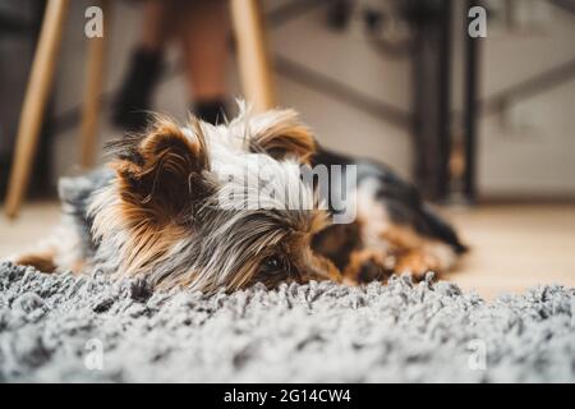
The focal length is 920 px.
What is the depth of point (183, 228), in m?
0.793
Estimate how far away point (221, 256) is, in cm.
78.6
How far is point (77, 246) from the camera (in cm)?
87.2
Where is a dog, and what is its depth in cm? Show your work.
Pixel: (220, 226)
Endpoints: (63, 203), (450, 226)
Span in pixels = √((450 - 63)² + (226 - 203)²) = 388 px
True span ≈ 34.0 cm
Distance = focal length × true span / span in pixels = 920 × 34.0 / 388 = 80.6 cm
